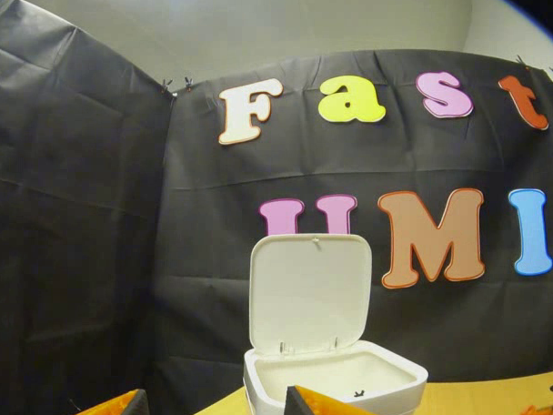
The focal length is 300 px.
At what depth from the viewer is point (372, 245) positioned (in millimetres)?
789

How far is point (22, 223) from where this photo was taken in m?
0.44

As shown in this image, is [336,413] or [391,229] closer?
[336,413]

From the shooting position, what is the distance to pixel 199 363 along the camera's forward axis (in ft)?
2.85

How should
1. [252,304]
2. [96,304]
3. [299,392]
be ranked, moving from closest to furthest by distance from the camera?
[299,392] < [252,304] < [96,304]

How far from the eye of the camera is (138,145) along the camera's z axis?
90.9cm

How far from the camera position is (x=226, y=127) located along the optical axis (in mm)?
1062

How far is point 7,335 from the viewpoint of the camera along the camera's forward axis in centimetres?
34.3

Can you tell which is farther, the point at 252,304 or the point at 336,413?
the point at 252,304

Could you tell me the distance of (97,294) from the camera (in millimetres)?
645

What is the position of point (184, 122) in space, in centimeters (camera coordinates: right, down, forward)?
(-37.2, -42.8, 114.7)

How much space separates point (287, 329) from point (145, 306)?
67.3 centimetres

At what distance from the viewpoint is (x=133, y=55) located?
4.175 feet

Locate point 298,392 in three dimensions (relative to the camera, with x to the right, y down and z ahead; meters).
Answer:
(0.017, 0.104, 0.117)

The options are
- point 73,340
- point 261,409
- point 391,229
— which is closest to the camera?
point 261,409

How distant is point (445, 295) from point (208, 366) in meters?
0.84

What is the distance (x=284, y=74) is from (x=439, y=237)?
84.9 cm

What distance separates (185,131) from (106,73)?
451 millimetres

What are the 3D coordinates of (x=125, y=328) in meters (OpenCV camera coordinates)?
(-0.464, 0.424, 0.733)

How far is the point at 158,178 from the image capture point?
1.02 m

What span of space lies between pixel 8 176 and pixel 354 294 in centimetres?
72.8

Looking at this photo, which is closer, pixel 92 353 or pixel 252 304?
pixel 252 304

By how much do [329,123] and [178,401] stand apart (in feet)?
4.31
